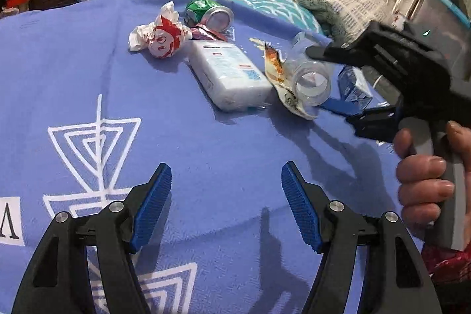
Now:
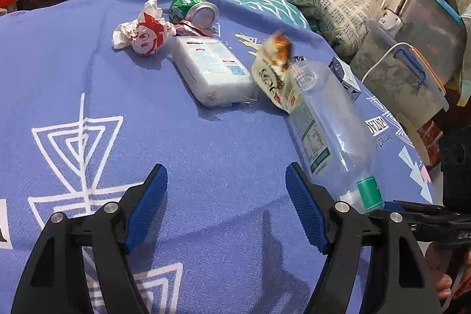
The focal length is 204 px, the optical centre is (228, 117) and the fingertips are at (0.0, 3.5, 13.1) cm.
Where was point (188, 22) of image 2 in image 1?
[203, 26]
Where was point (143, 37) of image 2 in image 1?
[160, 40]
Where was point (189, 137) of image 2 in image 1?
[204, 141]
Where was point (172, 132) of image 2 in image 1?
[188, 135]
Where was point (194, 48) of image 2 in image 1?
[211, 52]
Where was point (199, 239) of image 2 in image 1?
[214, 240]
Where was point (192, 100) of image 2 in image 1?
[208, 104]
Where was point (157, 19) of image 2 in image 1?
[174, 23]
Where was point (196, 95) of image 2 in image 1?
[213, 99]
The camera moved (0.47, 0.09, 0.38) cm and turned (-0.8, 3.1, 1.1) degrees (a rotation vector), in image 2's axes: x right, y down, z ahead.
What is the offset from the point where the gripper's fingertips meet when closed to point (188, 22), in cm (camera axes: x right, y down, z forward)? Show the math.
In image 1: (203, 26)
Lens distortion: too large to triangulate
Estimated depth ≈ 30.6 cm
Right of the camera ≈ -6.6 cm
Down from the camera ≈ -15.6 cm
Offset = (right, down, depth) − fingertips = (-6.6, -15.6, 30.6) − (0.0, 3.5, 13.1) = (-6.6, -19.1, 17.5) cm
Between the fingers? no
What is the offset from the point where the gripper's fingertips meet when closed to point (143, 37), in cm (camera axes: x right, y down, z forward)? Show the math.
In image 1: (160, 40)
Lens distortion: too large to triangulate
Estimated depth ≈ 20.2 cm
Right of the camera ≈ -9.5 cm
Down from the camera ≈ -9.0 cm
Offset = (right, down, depth) − fingertips = (-9.5, -9.0, 20.2) − (0.0, 3.5, 13.1) = (-9.5, -12.5, 7.1) cm
Between the fingers? no
